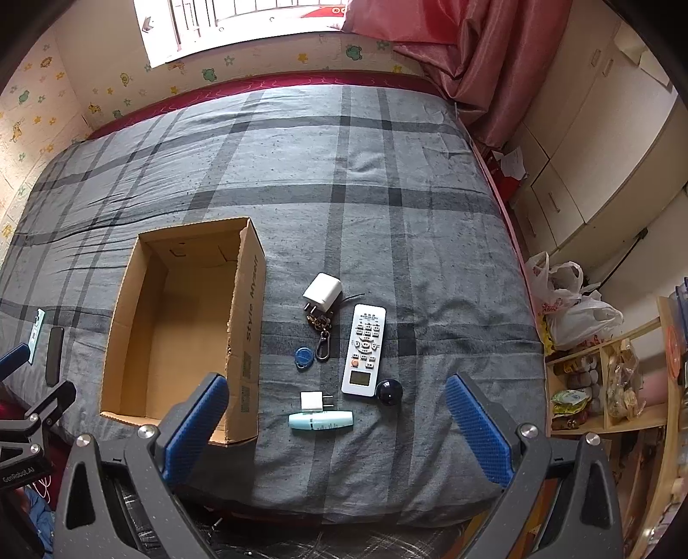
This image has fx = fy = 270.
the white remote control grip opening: 5 centimetres.
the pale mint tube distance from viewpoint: 33 centimetres.
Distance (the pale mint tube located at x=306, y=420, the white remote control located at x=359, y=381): 9 centimetres.
